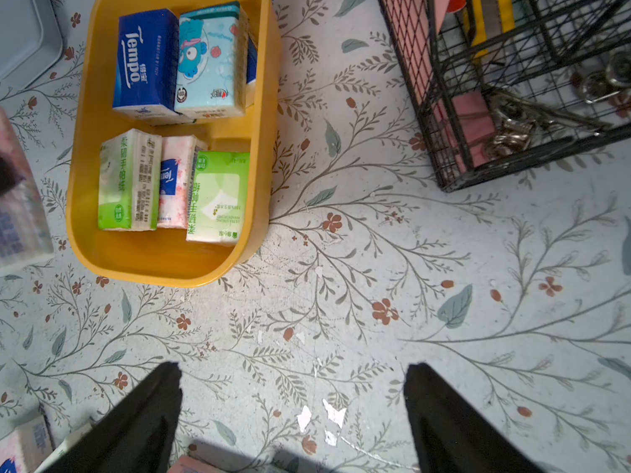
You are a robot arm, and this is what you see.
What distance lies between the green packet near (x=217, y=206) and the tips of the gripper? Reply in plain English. Approximately 15.8 cm.
